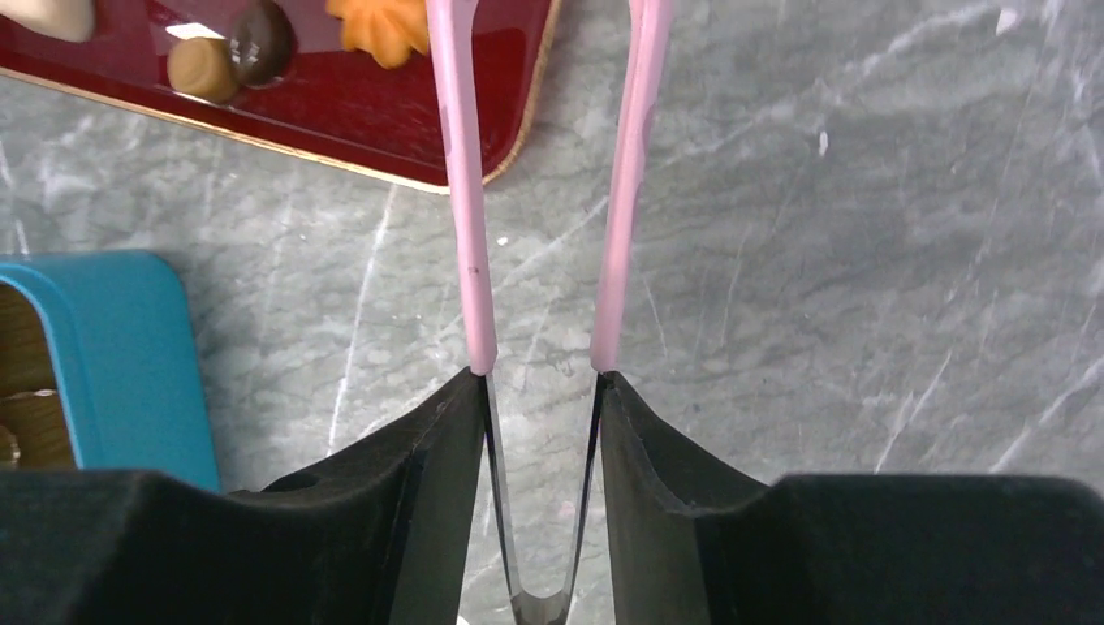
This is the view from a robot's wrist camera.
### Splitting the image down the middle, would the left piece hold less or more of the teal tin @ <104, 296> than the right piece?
more

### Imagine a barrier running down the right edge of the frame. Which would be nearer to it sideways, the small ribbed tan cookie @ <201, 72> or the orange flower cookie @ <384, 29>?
the orange flower cookie

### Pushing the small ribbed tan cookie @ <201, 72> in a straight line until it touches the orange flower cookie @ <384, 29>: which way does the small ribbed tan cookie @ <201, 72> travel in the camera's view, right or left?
right

